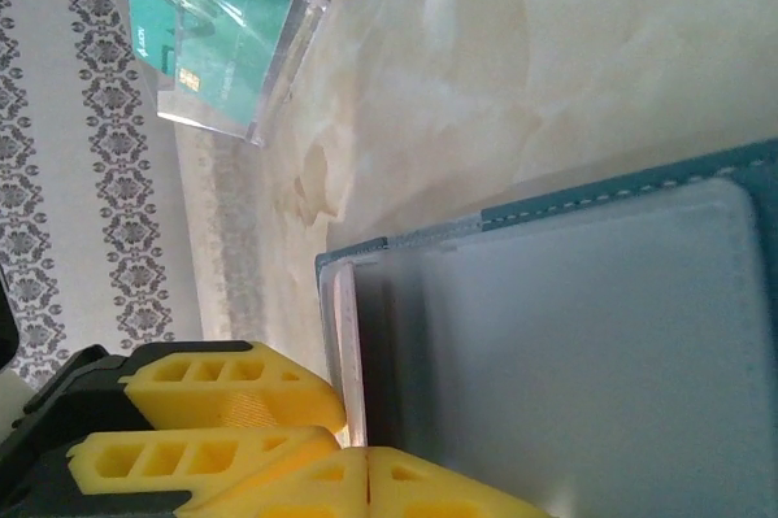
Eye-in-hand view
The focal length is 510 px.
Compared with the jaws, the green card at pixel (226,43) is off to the left.
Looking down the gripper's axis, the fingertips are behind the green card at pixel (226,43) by 0.13 meters.
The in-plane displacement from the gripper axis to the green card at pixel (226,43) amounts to 0.05 meters left and 0.07 meters up.
